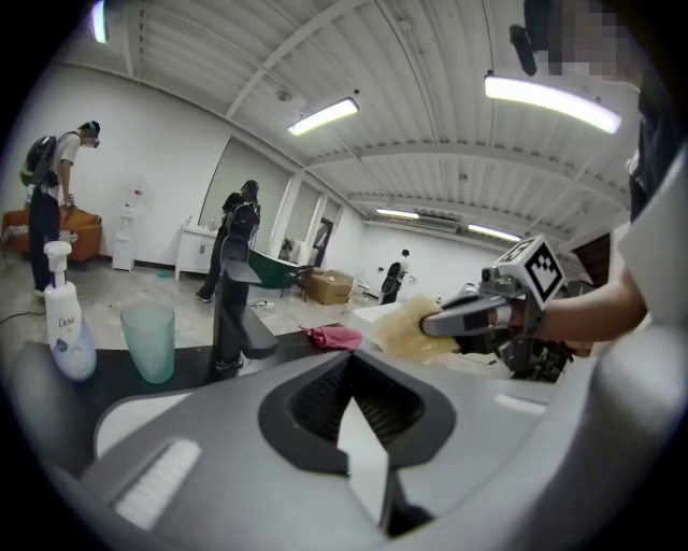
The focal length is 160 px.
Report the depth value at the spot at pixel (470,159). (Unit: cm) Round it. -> Roughly 176cm.
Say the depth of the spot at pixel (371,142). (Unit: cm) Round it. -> Depth: 219cm.
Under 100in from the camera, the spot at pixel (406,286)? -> No
